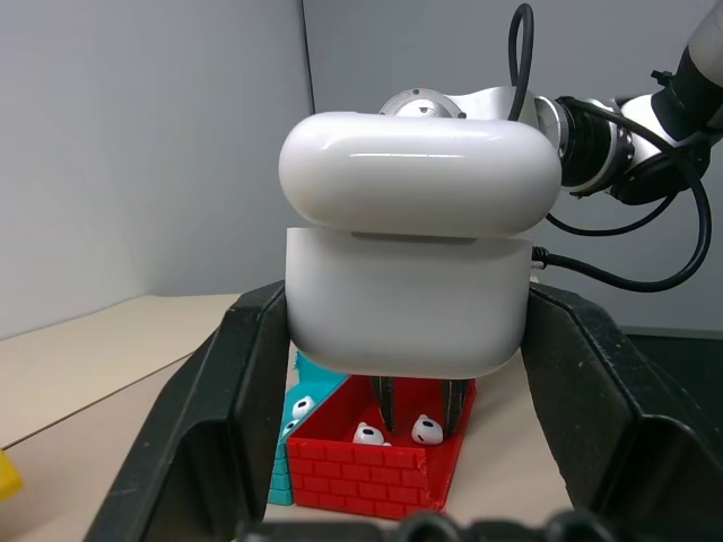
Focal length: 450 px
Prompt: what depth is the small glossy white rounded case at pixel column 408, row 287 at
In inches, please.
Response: Estimated at 3.5 inches.

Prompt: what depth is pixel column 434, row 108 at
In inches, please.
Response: Estimated at 10.0 inches.

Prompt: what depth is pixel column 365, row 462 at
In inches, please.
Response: Estimated at 7.8 inches.

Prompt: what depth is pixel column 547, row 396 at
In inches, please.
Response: Estimated at 3.2 inches.

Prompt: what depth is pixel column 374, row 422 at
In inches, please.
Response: Estimated at 11.0 inches.

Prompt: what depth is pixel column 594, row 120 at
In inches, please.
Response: Estimated at 12.2 inches.

